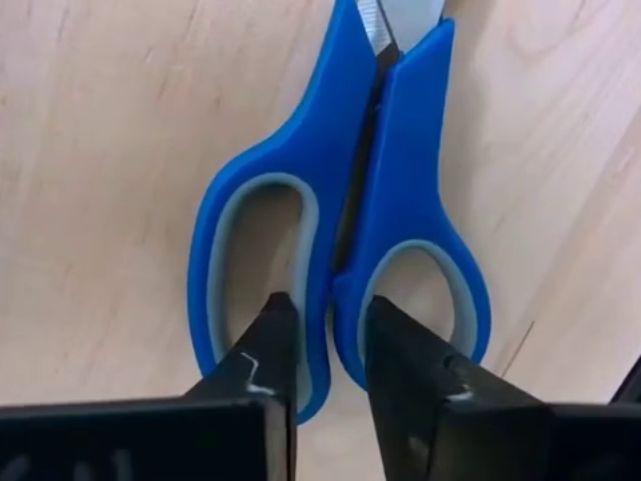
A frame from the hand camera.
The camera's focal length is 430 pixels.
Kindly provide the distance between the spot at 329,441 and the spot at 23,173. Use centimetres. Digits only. 9.4
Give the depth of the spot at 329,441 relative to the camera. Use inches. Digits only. 4.5
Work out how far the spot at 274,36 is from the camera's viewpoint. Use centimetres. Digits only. 7.8
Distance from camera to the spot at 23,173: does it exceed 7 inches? No.
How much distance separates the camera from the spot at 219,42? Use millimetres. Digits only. 77
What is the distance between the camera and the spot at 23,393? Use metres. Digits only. 0.092
